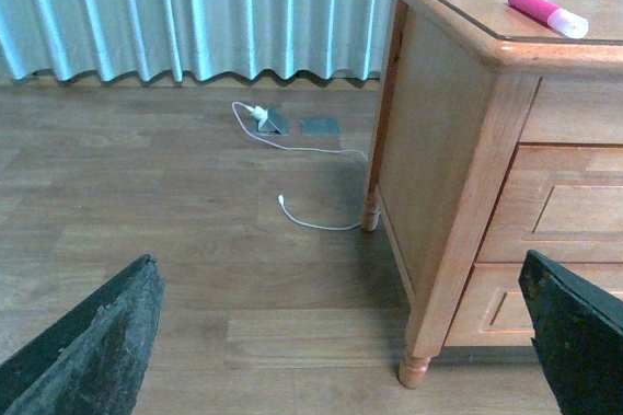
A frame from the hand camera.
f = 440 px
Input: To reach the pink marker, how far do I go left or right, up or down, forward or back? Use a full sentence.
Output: Relative to the jaws and in their own frame, the pink marker is 215mm right, 7mm up and 287mm forward.
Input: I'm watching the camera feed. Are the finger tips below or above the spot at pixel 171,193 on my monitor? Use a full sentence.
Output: The finger tips appear below the spot at pixel 171,193 in the photo.
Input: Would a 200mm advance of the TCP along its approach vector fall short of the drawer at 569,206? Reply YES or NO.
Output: YES
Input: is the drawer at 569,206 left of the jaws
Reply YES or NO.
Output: NO
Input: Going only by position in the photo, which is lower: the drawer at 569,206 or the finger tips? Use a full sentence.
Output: The finger tips are lower in the photo.
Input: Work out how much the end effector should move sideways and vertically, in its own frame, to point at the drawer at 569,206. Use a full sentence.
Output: To line the gripper up with the drawer at 569,206 in its own frame, it should move 279mm right and 173mm down.
